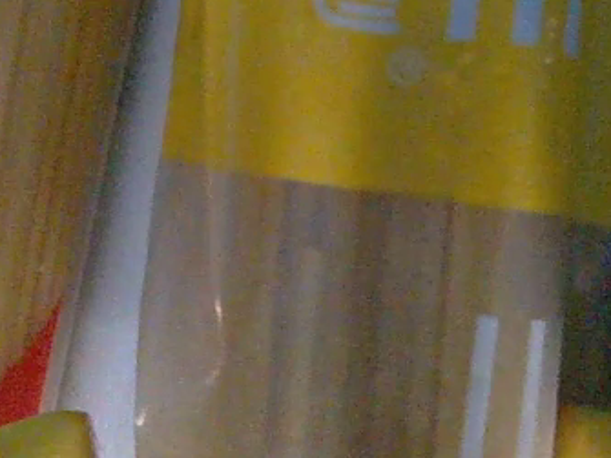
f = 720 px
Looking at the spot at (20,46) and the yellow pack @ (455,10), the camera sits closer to the yellow pack @ (455,10).
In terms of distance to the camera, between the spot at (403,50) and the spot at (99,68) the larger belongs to the spot at (99,68).
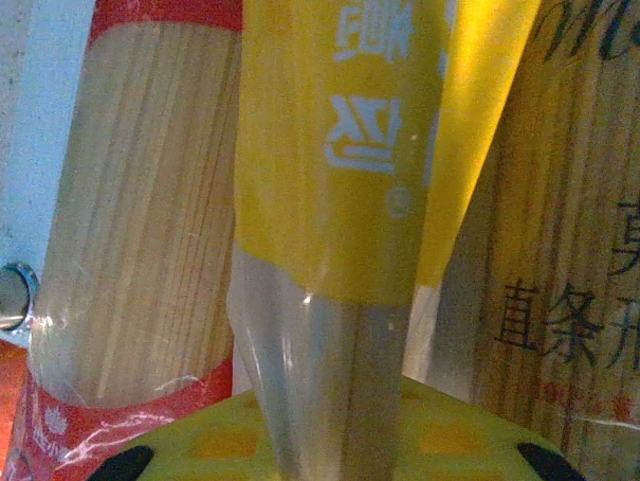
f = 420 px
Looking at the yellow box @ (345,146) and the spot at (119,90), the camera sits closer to the yellow box @ (345,146).
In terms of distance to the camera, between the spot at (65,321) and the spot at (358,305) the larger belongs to the spot at (65,321).
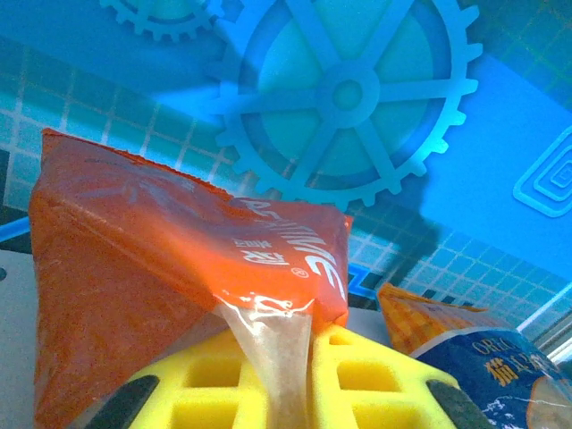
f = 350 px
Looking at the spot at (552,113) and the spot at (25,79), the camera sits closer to the spot at (25,79).
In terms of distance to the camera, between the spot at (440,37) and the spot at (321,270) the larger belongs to the spot at (440,37).
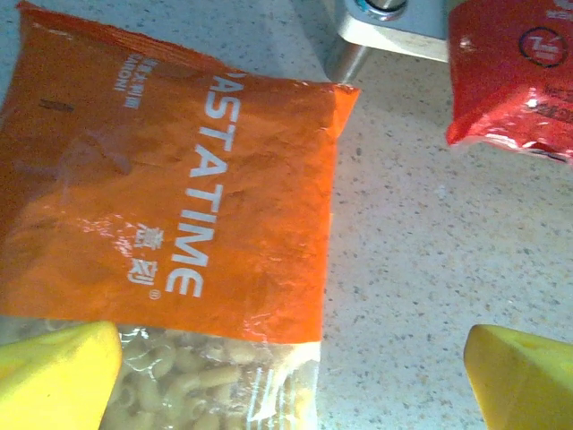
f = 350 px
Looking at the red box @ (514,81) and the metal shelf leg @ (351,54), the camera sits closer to the red box.
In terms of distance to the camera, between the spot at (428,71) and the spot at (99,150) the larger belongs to the spot at (428,71).
